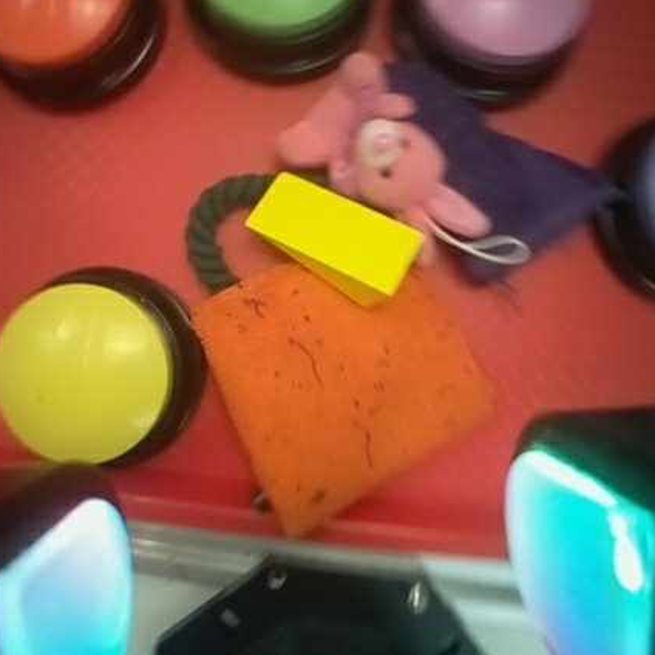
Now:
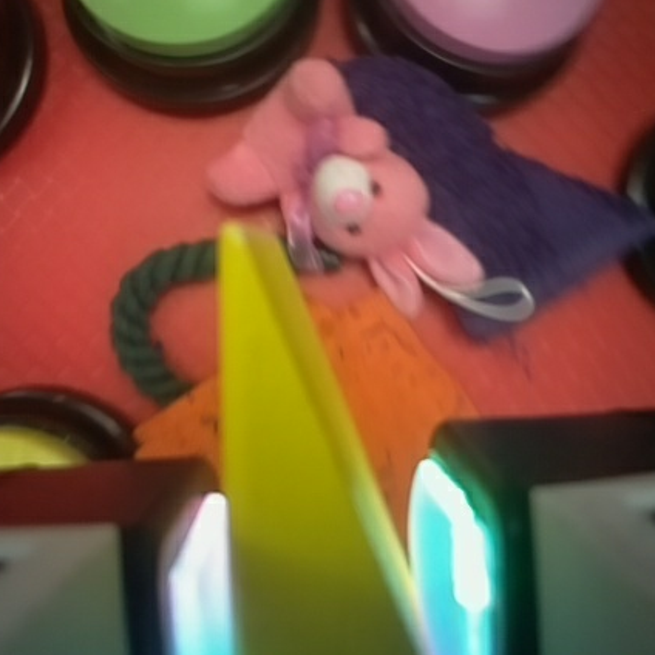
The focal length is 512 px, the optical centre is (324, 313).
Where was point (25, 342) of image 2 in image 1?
[116, 236]
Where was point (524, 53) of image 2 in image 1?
[519, 58]
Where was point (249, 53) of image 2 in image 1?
[316, 38]
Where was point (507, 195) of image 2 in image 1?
[498, 164]
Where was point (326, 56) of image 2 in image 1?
[372, 52]
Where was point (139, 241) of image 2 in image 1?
[214, 171]
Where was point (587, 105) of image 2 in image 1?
[575, 111]
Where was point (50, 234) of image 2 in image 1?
[148, 157]
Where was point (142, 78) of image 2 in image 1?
[236, 49]
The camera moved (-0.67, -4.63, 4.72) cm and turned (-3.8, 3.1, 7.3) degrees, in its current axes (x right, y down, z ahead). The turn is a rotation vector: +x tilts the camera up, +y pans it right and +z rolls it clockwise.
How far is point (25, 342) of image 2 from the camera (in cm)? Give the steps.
In image 1: (116, 236)
Lens distortion: too large to triangulate
Depth ~ 17.0 cm
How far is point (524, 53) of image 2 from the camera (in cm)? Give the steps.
In image 1: (519, 58)
Lens distortion: too large to triangulate
Depth ~ 14.9 cm
